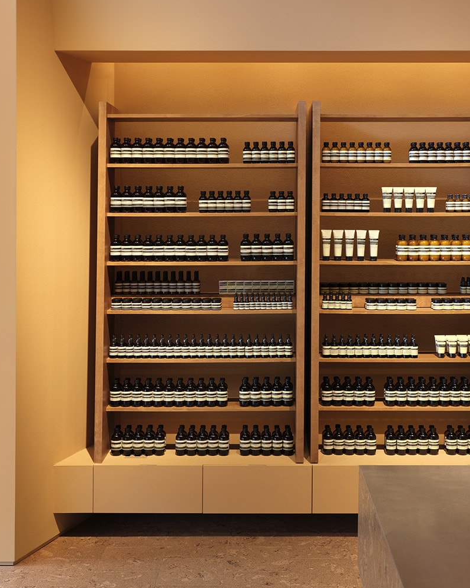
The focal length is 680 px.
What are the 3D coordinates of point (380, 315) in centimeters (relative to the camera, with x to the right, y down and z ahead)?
(106, 16, 492)

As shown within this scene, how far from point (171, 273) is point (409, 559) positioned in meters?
3.48

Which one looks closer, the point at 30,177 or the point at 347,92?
the point at 30,177

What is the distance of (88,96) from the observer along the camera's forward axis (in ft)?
15.3

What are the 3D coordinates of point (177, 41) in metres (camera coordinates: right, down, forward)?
(-0.36, -1.58, 4.12)

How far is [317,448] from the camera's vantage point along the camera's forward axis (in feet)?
14.4

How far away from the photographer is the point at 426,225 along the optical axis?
16.0ft

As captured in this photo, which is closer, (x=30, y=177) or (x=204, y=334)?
(x=30, y=177)

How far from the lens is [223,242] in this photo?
4567mm

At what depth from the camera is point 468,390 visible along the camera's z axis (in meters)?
4.53

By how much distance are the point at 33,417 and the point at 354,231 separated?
2.32m

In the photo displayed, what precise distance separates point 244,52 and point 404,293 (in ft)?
6.24

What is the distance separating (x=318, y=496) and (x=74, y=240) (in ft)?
7.47

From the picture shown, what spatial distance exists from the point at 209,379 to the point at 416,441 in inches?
58.6

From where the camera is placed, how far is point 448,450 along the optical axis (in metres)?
4.57

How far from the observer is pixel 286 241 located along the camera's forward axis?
4543mm

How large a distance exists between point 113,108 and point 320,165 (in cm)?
149

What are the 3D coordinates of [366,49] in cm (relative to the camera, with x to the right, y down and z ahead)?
(82, -152, 408)

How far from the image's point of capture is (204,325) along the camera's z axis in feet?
16.5

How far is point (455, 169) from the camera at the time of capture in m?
4.91
